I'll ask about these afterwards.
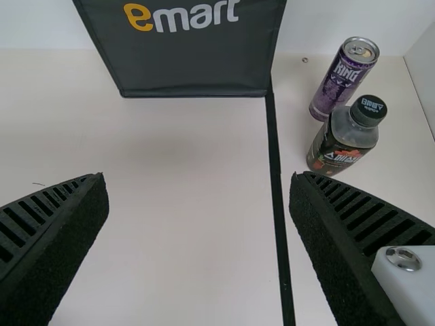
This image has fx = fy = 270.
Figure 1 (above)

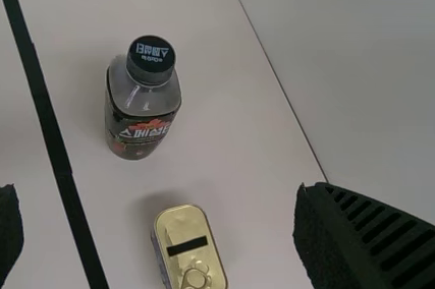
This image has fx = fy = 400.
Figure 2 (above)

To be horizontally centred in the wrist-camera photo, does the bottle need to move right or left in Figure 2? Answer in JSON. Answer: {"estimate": "right"}
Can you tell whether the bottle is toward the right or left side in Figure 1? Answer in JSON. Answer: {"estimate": "right"}
